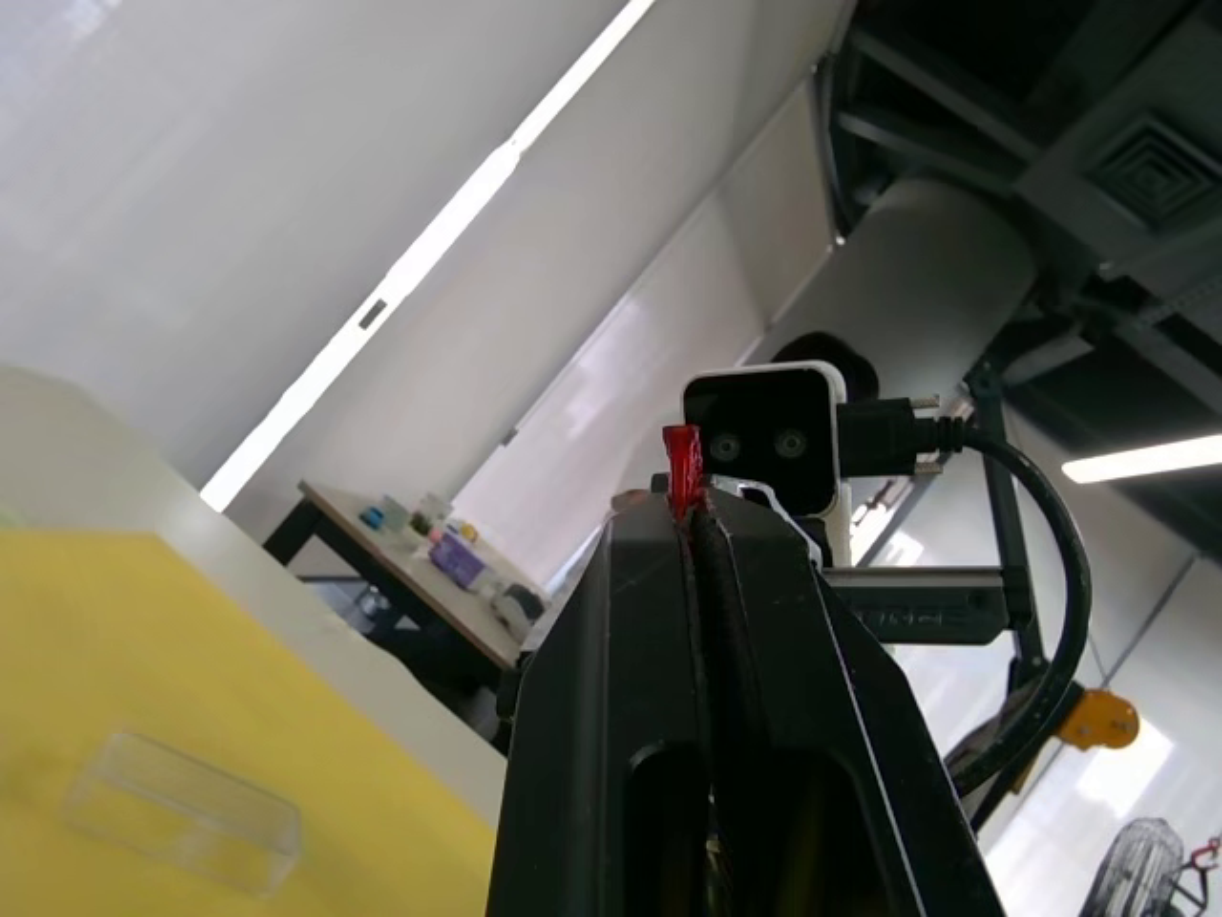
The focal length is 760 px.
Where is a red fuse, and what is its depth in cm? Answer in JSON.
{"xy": [682, 465], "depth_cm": 9.6}
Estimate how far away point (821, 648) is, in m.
0.064
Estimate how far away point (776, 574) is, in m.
0.072
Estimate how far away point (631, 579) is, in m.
0.070
